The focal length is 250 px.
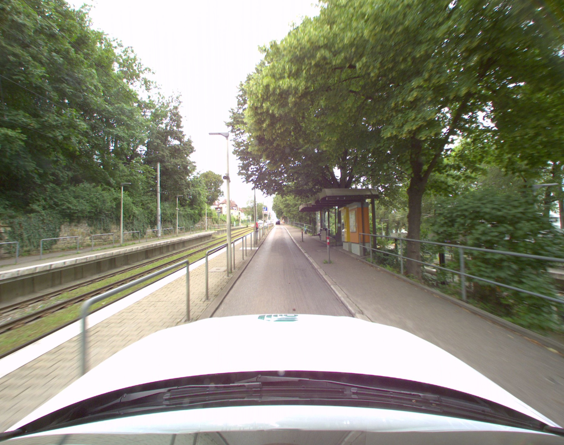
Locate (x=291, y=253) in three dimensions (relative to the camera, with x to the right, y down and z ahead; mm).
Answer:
(454, 1455, 11622)

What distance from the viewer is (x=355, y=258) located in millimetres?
9214

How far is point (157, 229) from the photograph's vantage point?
24443 millimetres

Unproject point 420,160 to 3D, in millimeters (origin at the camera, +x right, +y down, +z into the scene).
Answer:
(4709, -2077, 8518)

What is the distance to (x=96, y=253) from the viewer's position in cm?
1277

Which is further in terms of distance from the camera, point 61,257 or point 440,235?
point 61,257

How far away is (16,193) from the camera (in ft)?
41.6

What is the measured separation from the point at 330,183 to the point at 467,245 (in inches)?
475

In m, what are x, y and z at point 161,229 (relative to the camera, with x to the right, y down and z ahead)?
(-13.15, 0.83, 26.59)

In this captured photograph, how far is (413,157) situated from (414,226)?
1917 millimetres

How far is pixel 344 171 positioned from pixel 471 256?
997cm

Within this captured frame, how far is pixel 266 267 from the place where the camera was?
8.09m

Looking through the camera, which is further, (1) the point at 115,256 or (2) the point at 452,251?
(1) the point at 115,256

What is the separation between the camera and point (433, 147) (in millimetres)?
6566

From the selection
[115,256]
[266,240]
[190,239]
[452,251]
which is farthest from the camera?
[190,239]

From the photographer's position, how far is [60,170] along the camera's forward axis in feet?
49.7

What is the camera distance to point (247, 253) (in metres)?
11.4

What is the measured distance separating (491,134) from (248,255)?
28.1 feet

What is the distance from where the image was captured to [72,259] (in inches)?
423

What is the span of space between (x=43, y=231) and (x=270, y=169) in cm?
1352

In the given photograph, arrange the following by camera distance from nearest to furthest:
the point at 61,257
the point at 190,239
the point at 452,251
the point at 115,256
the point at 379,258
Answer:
1. the point at 452,251
2. the point at 379,258
3. the point at 61,257
4. the point at 115,256
5. the point at 190,239

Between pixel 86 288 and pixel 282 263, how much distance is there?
8076 mm

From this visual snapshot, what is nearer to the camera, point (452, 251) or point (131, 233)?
point (452, 251)
